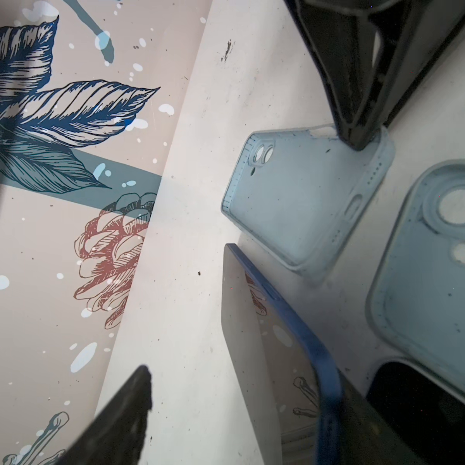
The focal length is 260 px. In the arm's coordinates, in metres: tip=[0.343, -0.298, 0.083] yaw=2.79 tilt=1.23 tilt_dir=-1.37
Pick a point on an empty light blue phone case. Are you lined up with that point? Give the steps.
Empty light blue phone case: pixel (302, 197)
Spot straight below the gripper: (349, 374)
Error right in the image ≈ -0.006 m
Error up in the image ≈ 0.097 m
Image right, in the arm's axes = (cos(yaw), sin(yaw)) = (cos(2.79), sin(2.79)) = (-0.939, 0.344)
Image up, in the arm's axes = (-sin(yaw), cos(yaw)) = (-0.344, -0.939)
Move = error right × image right + error up × image up = -0.006 × (-0.939, 0.344) + 0.097 × (-0.344, -0.939) = (-0.028, -0.093) m
New position = tip + move = (0.343, -0.298) + (-0.028, -0.093) = (0.315, -0.391) m
Length of the move = √((-0.028)² + (-0.093)²) = 0.097 m
Lined up (within 0.02 m)? 0.097 ≥ 0.02, so no
